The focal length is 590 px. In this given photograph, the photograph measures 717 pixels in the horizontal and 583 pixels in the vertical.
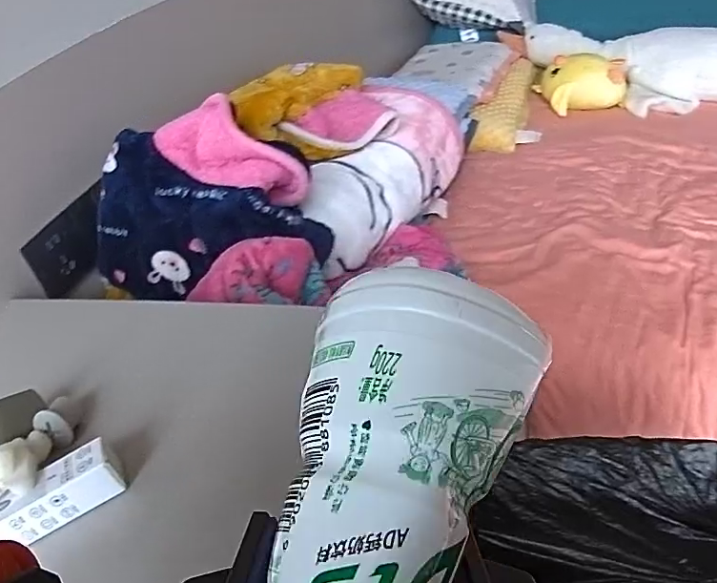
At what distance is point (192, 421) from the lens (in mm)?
358

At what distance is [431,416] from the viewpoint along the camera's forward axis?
0.314ft

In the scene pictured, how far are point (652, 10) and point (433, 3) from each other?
63.9 cm

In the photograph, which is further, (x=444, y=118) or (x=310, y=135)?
(x=444, y=118)

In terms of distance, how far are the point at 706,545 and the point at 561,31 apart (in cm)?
140.2

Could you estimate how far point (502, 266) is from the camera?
858 mm

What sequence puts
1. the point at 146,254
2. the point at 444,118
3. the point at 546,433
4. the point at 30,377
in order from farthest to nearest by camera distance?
the point at 444,118 → the point at 546,433 → the point at 146,254 → the point at 30,377

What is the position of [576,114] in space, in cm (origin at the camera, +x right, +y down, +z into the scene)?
(49.6, -42.0, 125.0)

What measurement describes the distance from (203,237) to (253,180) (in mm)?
79

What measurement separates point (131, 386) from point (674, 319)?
0.668 metres

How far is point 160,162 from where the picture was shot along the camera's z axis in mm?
625

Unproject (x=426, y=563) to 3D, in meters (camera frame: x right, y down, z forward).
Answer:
(0.011, 0.042, 0.084)

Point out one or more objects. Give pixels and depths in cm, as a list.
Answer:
- white bottle (386, 550): 8.3 cm
- bin (691, 502): 34.3 cm

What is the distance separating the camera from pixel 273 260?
562 millimetres

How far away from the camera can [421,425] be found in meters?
0.095

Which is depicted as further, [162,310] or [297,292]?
[297,292]

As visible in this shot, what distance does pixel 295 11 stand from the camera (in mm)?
1119

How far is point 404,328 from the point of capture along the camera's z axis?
10.3cm
